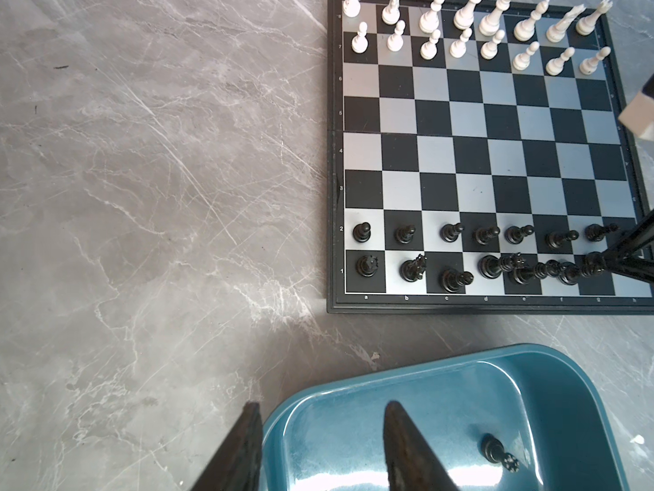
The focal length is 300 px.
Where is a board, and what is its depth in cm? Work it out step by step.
Location: (484, 144)
Edge pixels: (328, 150), (635, 151)
Apparent size = √((635 - 328)² + (151 - 150)²) = 307 px
Actual size ≈ 31.4 cm
Distance from the camera = focal length × actual size / apparent size = 300 × 31.4 / 307 = 30.7 cm
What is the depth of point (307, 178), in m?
0.295
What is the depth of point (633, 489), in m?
0.260
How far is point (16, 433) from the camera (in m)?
0.236
